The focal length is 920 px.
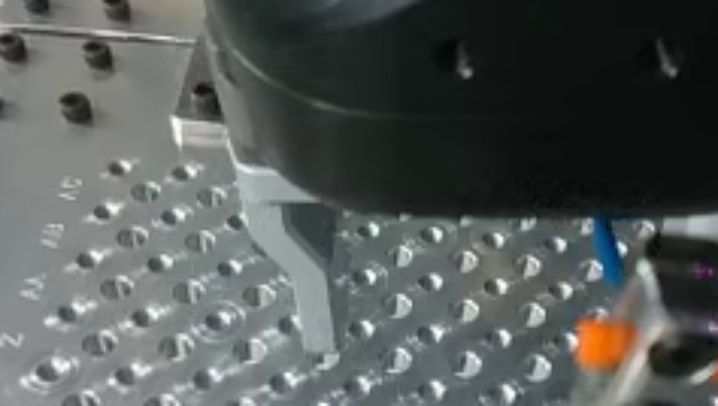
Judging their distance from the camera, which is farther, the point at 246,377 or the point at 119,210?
the point at 119,210

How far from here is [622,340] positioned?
0.182 ft

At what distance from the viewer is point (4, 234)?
283 mm

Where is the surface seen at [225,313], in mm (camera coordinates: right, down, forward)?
(-38, 32, 264)

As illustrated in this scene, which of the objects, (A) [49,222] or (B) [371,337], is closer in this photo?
(B) [371,337]

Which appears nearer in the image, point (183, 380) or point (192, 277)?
point (183, 380)

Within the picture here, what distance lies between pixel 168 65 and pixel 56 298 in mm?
112

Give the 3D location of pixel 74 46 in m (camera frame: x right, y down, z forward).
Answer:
(-0.102, -0.056, 0.351)

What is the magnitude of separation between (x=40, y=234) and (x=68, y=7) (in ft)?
0.39

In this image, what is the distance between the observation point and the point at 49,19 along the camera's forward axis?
0.36m

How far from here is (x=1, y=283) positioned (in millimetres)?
269

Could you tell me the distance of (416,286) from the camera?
27.4 centimetres

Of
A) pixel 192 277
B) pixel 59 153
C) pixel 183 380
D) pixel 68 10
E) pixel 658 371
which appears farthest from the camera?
pixel 68 10

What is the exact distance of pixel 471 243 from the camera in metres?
0.29

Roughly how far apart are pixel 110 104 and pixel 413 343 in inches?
5.59

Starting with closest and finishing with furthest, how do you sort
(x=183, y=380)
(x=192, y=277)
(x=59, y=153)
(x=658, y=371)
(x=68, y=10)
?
(x=658, y=371), (x=183, y=380), (x=192, y=277), (x=59, y=153), (x=68, y=10)

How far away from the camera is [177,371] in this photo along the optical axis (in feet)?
0.82

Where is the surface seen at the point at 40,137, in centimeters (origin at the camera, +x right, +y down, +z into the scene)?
(-10.3, -2.1, 31.5)

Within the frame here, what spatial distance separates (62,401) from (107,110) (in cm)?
11.8

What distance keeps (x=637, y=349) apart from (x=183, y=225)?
0.801 ft

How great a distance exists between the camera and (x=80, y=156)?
30.9 cm

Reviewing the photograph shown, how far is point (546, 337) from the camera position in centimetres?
26.2

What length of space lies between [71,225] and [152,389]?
2.64 inches
